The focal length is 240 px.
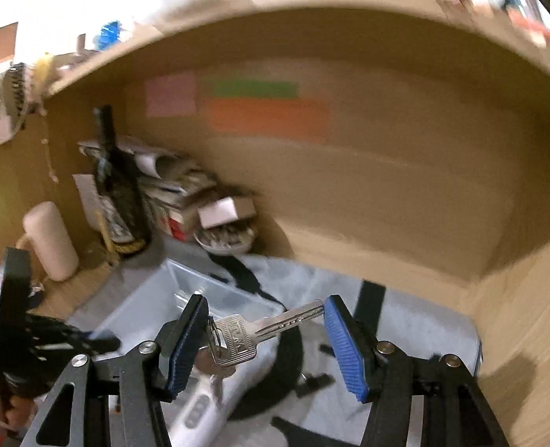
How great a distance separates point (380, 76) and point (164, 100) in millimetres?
390

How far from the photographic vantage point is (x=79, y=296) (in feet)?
1.02

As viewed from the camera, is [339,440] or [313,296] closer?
[339,440]

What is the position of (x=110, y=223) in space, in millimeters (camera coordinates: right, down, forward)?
(-262, -4, 321)

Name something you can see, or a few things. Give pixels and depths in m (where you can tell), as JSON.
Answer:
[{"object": "bin", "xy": [192, 291]}, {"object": "silver key", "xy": [258, 330], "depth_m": 0.110}]

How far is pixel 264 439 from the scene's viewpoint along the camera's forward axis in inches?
6.72

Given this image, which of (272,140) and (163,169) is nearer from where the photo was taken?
(272,140)

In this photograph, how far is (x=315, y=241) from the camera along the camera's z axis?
1.374 ft

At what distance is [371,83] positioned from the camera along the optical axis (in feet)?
0.86

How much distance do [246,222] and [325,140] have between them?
191mm

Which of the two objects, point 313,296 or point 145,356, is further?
point 313,296

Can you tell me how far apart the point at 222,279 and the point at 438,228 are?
1.143 feet

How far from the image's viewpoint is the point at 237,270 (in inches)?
14.88

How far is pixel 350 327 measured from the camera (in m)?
0.09

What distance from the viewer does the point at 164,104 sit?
0.41m

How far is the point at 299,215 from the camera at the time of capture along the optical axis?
0.41 m

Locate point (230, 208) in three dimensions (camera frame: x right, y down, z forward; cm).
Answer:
(-7.0, -2.3, 37.3)

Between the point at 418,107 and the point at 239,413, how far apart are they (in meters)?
0.42
